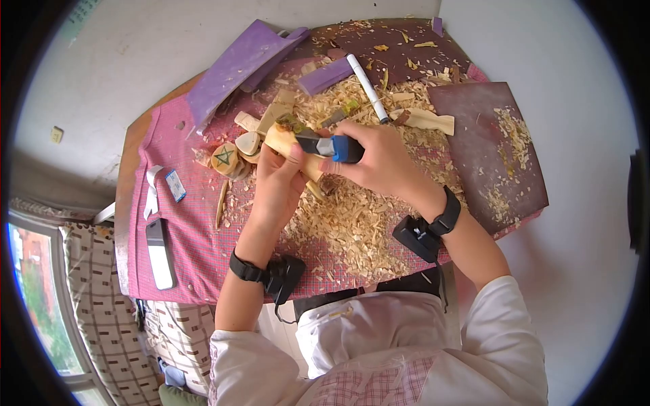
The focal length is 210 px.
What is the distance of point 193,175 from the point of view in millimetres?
355

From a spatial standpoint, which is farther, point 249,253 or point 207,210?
point 207,210

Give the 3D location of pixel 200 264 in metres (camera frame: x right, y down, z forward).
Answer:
(-0.227, 0.113, 0.309)

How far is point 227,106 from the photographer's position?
1.178 ft

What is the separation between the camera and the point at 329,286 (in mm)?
284

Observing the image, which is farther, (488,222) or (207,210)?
(207,210)

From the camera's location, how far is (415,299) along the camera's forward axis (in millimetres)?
397

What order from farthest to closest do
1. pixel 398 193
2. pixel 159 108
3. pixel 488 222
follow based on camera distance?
pixel 159 108 > pixel 488 222 > pixel 398 193

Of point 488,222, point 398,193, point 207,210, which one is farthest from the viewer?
point 207,210

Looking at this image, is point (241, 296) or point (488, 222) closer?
point (241, 296)

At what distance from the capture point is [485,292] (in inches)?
8.59

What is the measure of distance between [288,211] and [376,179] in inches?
4.42

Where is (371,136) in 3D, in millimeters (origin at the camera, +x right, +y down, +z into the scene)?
(46, -68, 207)

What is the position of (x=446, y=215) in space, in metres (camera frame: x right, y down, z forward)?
(0.140, 0.017, 0.215)

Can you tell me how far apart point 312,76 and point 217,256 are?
358 mm

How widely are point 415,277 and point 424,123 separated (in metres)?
0.344

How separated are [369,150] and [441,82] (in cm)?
25.7

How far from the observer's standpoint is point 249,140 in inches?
11.80

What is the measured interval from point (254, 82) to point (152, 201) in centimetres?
35.1

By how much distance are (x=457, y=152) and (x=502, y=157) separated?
10.0 centimetres

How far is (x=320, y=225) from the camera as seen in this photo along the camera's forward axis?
0.990 feet

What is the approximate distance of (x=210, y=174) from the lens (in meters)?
0.348

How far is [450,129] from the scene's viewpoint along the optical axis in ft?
0.913
